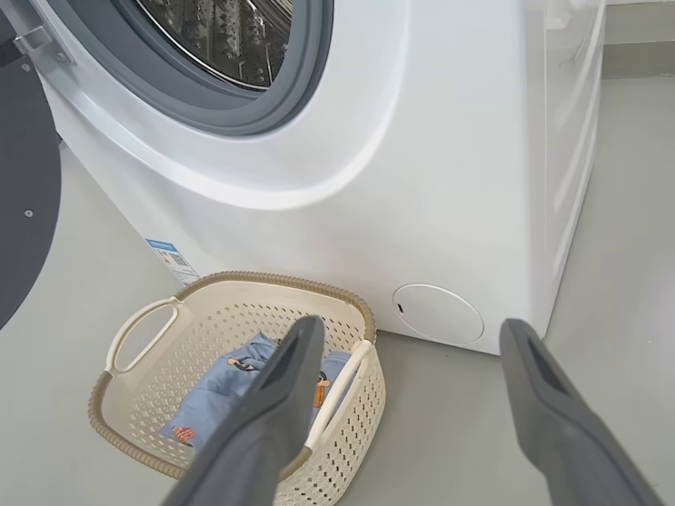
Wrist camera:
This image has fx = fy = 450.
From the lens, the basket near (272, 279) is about 535 mm away.
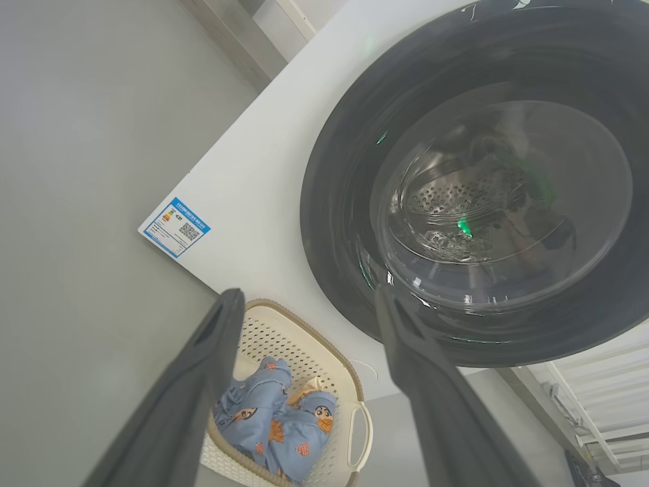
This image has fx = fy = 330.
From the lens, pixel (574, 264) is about 448 mm away.
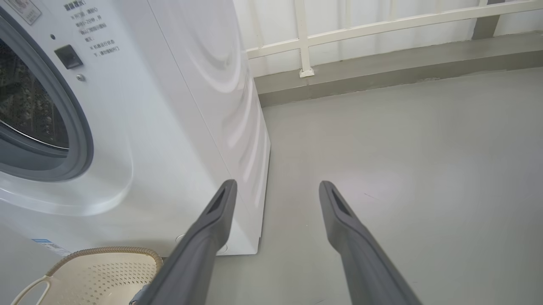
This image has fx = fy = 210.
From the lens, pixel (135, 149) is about 270 mm away.
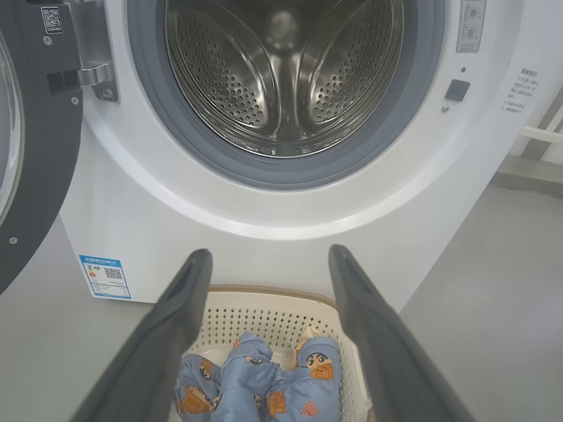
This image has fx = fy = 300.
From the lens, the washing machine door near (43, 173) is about 272 mm away.
